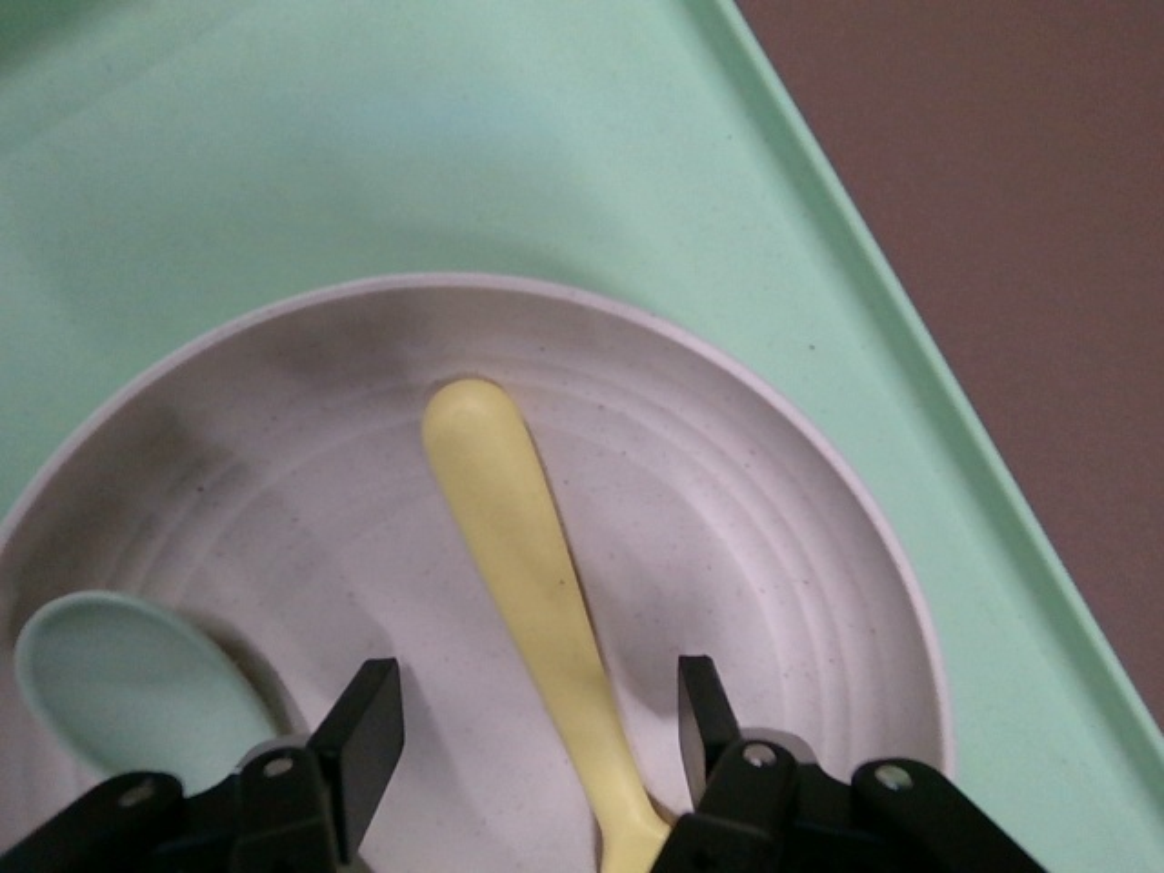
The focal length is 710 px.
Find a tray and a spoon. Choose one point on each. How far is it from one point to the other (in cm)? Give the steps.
Tray: pixel (215, 159), depth ~ 15.7 cm
Spoon: pixel (131, 686), depth ~ 14.5 cm
Gap in the image plane ~ 11.5 cm
Depth gap = 15.7 - 14.5 = 1.2 cm
Total distance = sqrt(gap in the image plane**2 + depth gap**2) = sqrt(11.5**2 + 1.2**2) = 11.6 cm
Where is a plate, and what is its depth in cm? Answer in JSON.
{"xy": [251, 491], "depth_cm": 14.9}
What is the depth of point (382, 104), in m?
0.16
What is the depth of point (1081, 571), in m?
0.17
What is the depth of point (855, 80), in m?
0.17
